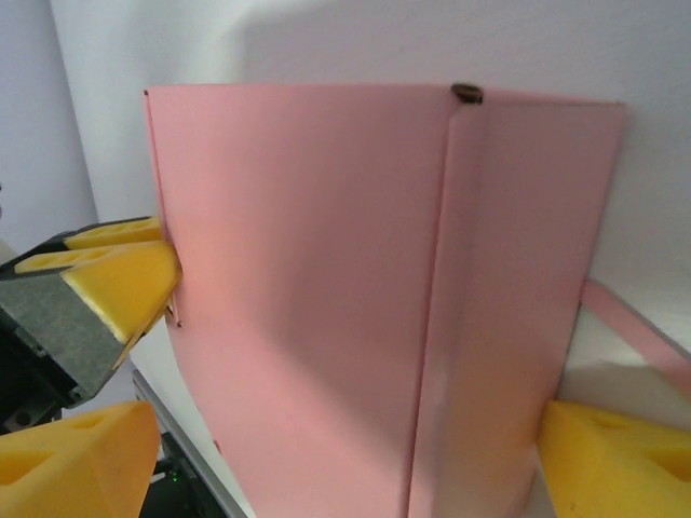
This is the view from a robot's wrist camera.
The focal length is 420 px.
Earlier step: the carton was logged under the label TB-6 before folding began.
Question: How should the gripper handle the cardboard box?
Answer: It should hold the box with gentle, even pressure so that the cardboard is not crushed or bent.

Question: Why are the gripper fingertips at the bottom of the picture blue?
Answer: They are yellow, not blue.

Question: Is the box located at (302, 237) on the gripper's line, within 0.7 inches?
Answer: no

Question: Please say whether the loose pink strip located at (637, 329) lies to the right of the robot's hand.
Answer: yes

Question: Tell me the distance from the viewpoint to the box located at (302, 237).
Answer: approx. 3.5 inches

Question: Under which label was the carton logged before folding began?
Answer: TB-6

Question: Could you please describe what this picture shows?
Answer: The picture shows a pink cardboard box in front of a pale surface, with yellow gripper fingertips at the lower edge and another yellow-tipped gripper at the left side of the box.

